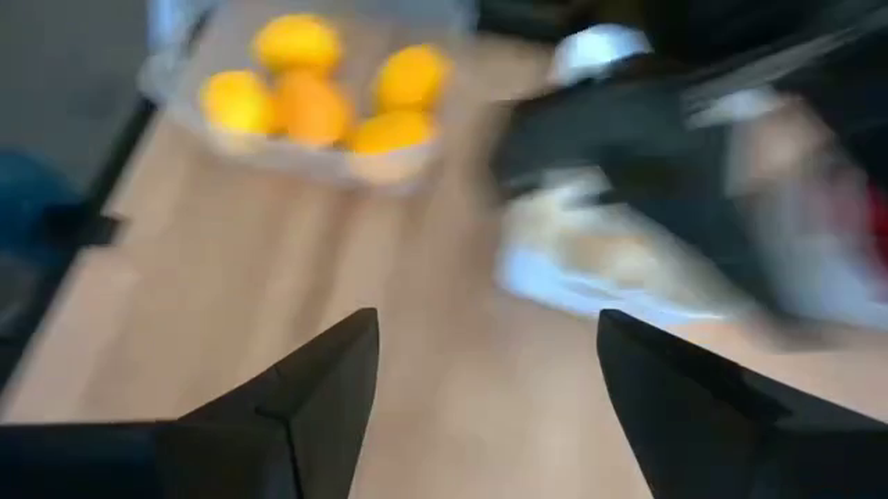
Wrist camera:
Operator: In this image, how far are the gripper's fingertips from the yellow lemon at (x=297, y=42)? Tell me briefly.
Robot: Looks like 306 millimeters.
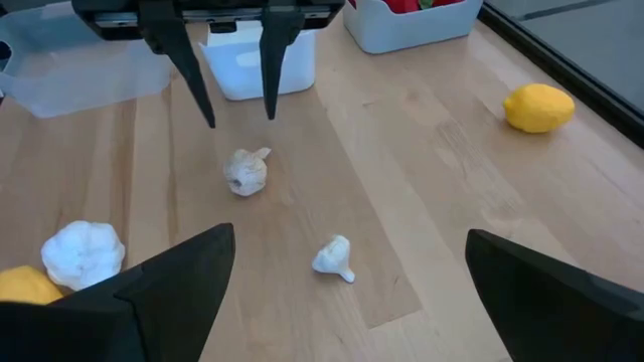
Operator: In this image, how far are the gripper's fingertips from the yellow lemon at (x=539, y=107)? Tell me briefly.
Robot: Looks like 331 millimeters.
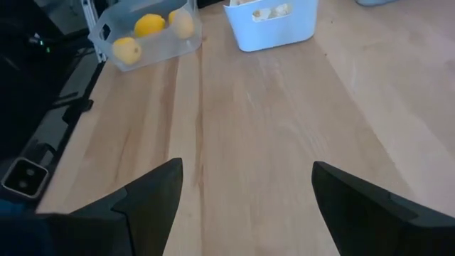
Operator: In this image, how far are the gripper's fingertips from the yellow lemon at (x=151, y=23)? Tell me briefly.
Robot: Looks like 429 millimeters.
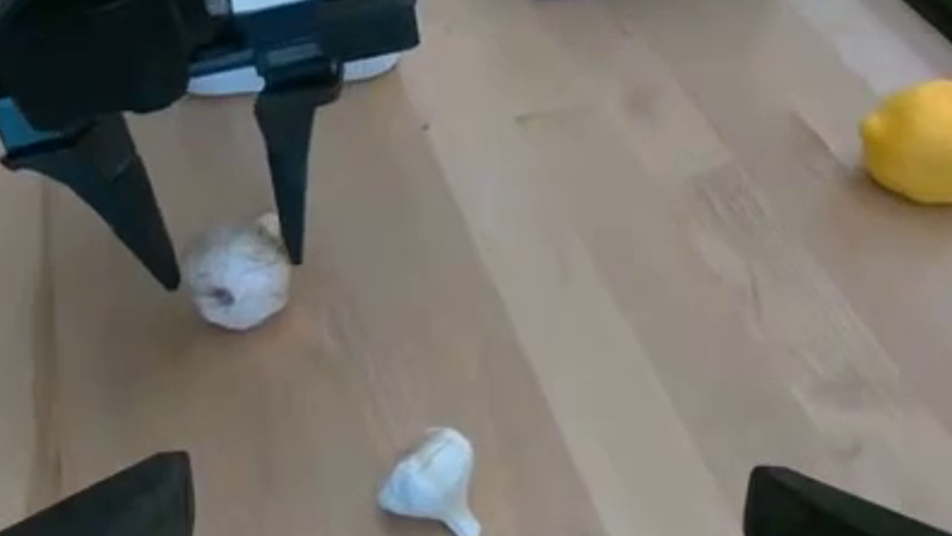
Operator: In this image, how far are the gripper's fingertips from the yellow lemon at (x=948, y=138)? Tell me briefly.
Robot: Looks like 333 millimeters.
